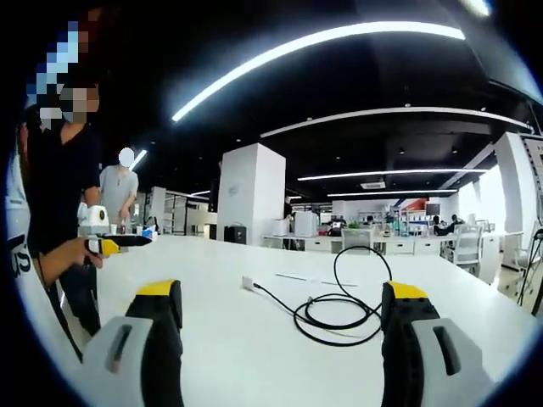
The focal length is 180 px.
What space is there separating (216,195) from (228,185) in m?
0.501

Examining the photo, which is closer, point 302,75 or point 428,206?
point 302,75

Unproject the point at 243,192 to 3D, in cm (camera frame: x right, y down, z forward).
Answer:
(-76.7, -29.1, 349.5)

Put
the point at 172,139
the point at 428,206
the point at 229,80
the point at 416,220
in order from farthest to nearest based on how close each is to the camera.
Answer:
the point at 416,220 > the point at 428,206 > the point at 172,139 > the point at 229,80

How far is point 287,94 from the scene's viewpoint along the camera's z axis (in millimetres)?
2345

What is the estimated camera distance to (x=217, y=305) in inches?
13.22

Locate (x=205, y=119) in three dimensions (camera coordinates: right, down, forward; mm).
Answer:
(-1423, -1658, 2843)

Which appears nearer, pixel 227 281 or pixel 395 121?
pixel 227 281

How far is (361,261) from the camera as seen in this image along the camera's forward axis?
829mm

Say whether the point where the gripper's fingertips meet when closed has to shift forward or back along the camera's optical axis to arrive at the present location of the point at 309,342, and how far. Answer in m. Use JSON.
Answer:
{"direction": "forward", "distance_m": 0.092}

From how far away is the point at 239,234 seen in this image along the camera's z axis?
3139 millimetres

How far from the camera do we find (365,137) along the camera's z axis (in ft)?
10.719

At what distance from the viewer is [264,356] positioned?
0.181 metres

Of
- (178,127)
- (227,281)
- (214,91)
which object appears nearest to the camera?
(227,281)

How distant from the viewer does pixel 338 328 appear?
251mm

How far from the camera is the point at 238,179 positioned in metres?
3.612

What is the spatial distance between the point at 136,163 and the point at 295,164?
5.081 meters

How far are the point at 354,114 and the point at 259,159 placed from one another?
6.644 feet

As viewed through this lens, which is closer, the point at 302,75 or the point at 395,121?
the point at 302,75

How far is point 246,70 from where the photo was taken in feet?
5.097

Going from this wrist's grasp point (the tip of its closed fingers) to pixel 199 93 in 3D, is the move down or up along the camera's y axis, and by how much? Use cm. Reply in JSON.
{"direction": "up", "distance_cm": 160.3}

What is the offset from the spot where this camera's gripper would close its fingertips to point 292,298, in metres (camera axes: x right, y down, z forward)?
(0.016, 0.175, 0.285)

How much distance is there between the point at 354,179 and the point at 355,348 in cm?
541.7

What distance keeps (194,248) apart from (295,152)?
3.634 m

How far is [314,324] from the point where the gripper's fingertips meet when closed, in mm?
221

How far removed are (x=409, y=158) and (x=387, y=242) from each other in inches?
121.70

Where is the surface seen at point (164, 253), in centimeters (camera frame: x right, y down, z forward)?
(-62.8, 24.4, 78.5)
